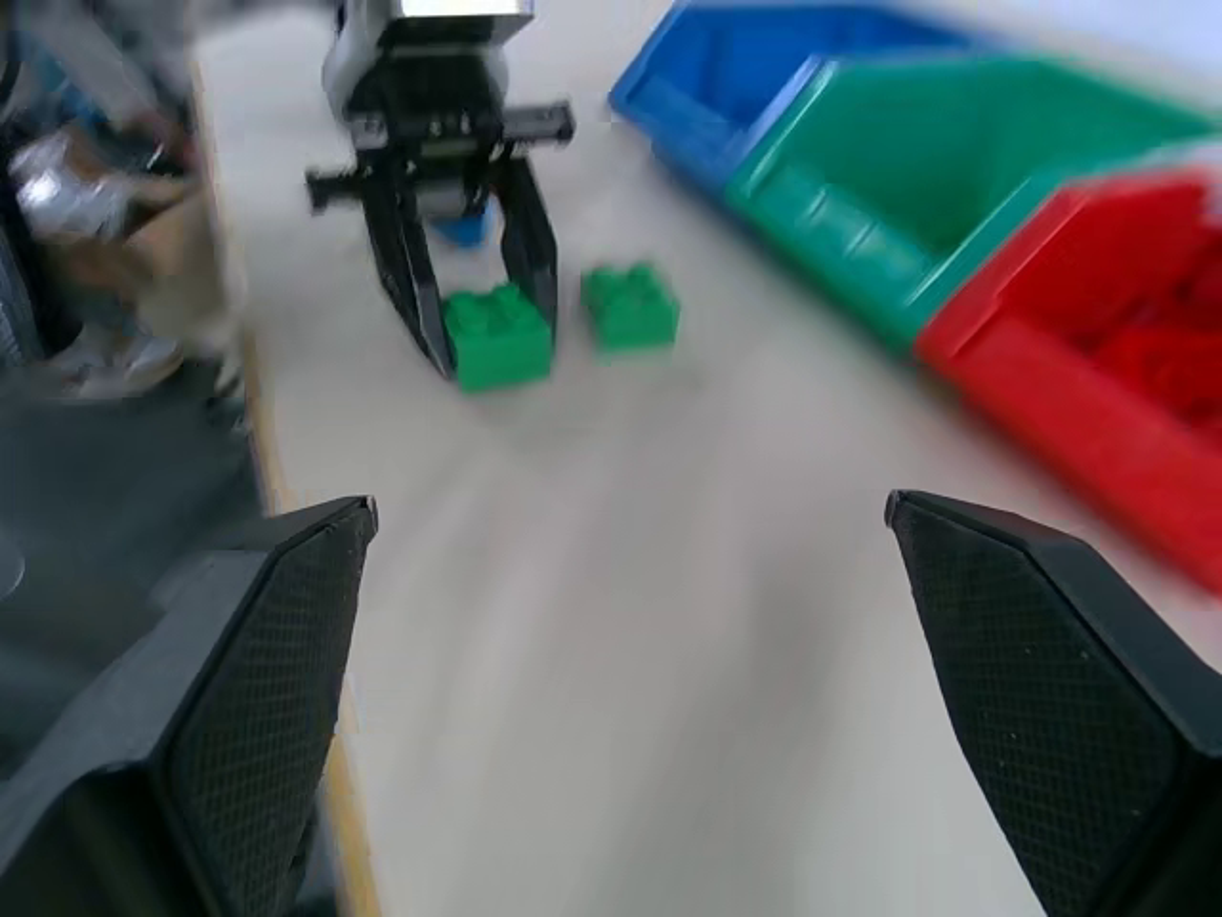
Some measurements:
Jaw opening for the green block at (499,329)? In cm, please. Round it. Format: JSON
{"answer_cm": 3}
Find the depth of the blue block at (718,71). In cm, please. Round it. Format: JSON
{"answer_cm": 40}
